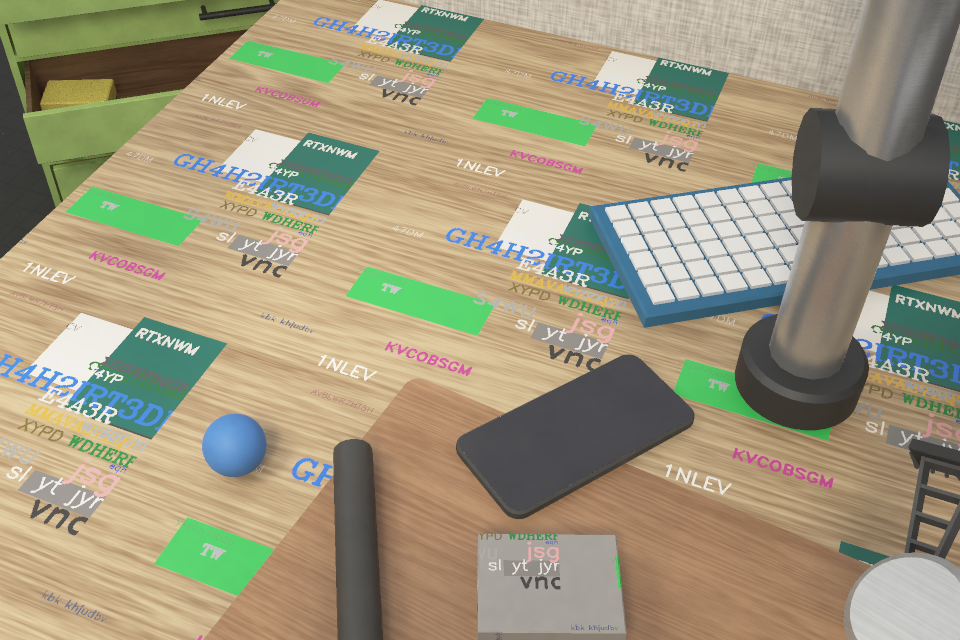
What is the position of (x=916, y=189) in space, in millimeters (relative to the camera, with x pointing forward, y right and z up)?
(603, 239, 71)

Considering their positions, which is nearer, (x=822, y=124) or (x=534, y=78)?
(x=822, y=124)

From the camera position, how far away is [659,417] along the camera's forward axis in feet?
2.397

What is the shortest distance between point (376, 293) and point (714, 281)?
0.250 m

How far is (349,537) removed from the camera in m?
0.640

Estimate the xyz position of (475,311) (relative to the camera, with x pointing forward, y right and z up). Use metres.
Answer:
(0.811, -0.003, 0.006)

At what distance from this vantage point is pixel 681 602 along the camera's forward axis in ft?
2.105

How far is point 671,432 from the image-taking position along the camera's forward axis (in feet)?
2.373

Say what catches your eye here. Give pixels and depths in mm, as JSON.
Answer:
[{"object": "ball", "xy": [234, 445], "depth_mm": 674}, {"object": "phone", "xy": [573, 435], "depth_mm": 718}]

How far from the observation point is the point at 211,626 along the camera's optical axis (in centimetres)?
62.6

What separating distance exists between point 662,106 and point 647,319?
291 millimetres

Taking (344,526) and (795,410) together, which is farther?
(795,410)

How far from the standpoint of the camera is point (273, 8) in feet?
3.669

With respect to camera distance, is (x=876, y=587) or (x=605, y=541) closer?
(x=876, y=587)

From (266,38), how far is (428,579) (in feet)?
2.068

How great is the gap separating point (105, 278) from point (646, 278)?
40.5 centimetres

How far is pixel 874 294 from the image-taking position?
83.2 cm

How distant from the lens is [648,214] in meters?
0.868
